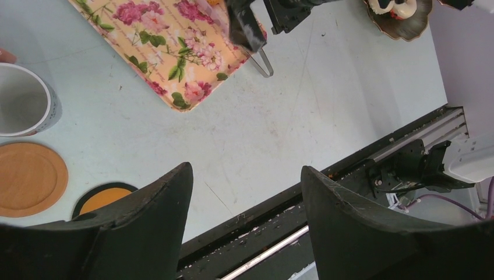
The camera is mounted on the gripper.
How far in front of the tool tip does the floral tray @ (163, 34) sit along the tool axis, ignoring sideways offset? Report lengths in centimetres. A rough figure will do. For the fingertips to be even with the floral tray @ (163, 34), the arm must advance 28 centimetres.
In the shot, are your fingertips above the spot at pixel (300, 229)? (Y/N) Y.
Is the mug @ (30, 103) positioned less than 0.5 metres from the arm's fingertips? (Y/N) Y
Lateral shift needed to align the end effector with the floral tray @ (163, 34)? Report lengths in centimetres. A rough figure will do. The left-right offset of the floral tray @ (163, 34) with respect to the end effector is 12 centimetres to the left.
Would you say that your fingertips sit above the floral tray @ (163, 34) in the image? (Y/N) N.
